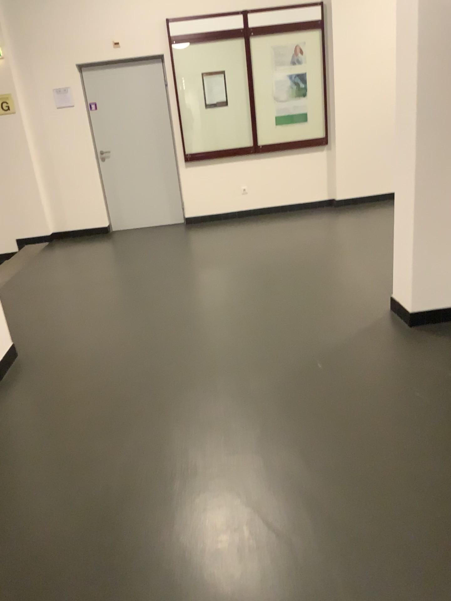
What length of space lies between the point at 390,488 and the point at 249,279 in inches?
99.6

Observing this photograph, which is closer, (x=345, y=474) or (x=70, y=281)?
(x=345, y=474)

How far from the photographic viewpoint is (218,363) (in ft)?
9.50

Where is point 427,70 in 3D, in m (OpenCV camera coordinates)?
(1.04, -1.14, 2.56)

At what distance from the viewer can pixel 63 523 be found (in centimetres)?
185

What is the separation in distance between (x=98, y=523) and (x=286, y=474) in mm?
730

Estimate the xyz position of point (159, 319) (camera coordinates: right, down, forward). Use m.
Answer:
(-0.47, 0.18, 3.61)

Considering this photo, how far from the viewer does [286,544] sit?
5.43ft

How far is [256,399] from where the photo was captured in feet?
8.23

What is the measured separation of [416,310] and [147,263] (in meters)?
2.76

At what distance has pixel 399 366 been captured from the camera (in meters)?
2.66

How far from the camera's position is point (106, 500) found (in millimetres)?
1937

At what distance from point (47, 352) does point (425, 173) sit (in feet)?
8.31

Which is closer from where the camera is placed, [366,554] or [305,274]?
[366,554]

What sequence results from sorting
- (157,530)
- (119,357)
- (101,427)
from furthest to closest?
(119,357)
(101,427)
(157,530)

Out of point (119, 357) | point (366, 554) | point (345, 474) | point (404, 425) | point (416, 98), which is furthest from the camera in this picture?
point (119, 357)

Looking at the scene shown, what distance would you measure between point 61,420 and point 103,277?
2.35 metres

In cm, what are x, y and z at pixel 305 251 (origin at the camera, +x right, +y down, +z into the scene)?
(78, -41, 481)

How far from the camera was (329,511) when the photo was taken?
1.77 m

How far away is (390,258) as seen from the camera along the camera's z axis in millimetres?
4375

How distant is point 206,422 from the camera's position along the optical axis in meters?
2.36

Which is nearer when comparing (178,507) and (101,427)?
(178,507)

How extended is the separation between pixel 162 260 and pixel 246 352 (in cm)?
223
